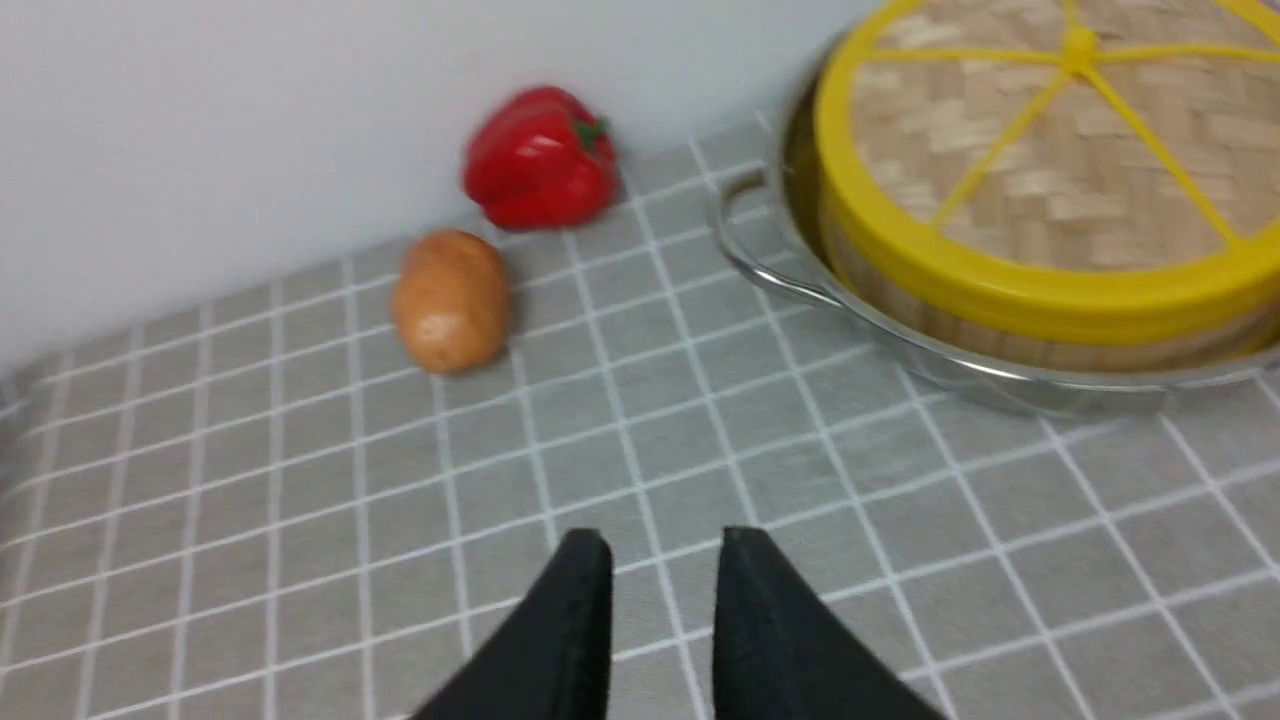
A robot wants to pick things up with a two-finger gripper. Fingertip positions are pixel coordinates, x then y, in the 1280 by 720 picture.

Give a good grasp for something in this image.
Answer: [[383, 319], [527, 301]]

